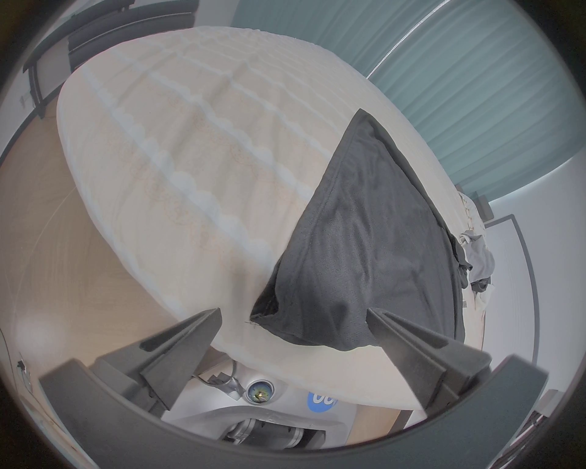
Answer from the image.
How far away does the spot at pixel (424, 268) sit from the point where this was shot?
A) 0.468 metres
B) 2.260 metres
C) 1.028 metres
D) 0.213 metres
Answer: D
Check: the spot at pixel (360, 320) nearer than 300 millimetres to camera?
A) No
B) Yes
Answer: B
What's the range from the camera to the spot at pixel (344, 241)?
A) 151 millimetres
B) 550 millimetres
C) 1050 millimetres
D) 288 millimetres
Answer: A
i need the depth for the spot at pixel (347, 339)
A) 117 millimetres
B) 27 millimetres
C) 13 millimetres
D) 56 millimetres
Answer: A
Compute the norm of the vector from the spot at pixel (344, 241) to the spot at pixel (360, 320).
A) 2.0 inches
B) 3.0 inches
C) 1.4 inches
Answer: B
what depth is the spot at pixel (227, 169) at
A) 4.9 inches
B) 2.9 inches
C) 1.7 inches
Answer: A
